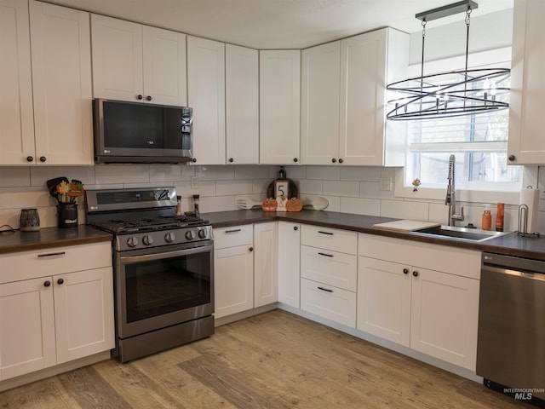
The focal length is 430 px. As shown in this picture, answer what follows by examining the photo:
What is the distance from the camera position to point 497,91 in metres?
2.97

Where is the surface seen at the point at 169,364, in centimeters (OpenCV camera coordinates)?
(-68, 105, 287)

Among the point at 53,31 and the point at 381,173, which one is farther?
the point at 381,173

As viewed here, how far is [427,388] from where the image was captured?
2.57 meters

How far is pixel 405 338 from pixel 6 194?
2.83 m

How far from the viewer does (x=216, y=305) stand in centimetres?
340

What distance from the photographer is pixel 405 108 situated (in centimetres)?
312

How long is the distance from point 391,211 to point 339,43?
1430 mm

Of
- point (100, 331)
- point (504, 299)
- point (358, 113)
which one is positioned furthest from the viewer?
point (358, 113)

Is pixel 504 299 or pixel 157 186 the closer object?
pixel 504 299

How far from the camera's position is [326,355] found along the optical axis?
2992 millimetres

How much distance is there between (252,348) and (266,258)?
31.9 inches

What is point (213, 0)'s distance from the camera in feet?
8.91

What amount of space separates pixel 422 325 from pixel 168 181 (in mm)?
2257

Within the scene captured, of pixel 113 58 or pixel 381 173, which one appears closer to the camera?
pixel 113 58

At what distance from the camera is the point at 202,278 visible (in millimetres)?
3225

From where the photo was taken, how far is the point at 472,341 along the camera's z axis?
254cm

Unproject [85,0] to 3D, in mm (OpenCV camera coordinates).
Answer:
(-1163, -1269, 2707)

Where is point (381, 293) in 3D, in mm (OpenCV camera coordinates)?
(752, 616, 3012)

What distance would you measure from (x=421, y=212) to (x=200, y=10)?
217 centimetres

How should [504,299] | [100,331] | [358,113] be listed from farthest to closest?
[358,113], [100,331], [504,299]

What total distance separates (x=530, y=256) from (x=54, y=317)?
2.69 meters

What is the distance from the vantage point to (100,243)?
9.00 ft
